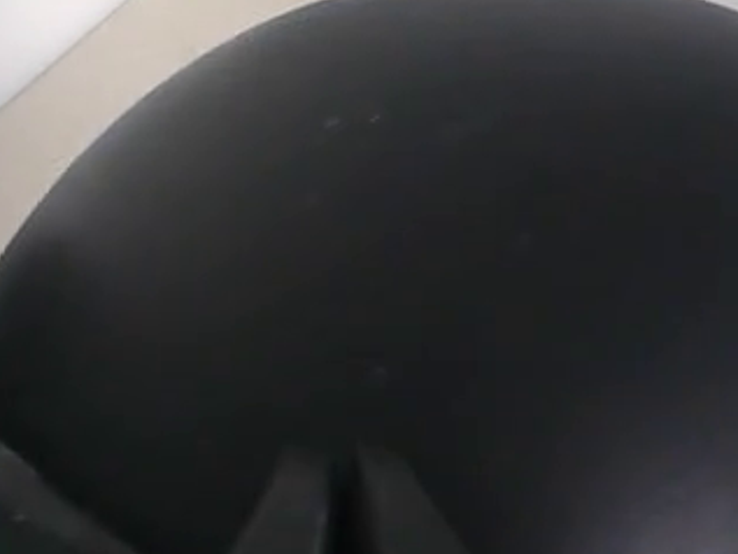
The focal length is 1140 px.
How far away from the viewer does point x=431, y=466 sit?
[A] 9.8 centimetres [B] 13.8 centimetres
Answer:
[B] 13.8 centimetres
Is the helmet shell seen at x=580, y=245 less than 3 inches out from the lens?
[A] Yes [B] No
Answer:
[B] No
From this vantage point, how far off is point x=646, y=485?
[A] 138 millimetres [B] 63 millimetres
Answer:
[A] 138 millimetres
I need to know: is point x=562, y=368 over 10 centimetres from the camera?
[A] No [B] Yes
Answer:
[B] Yes
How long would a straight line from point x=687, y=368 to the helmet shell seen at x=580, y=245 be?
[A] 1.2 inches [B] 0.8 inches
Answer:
[B] 0.8 inches
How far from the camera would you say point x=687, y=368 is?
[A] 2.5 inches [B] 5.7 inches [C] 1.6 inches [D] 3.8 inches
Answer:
[B] 5.7 inches
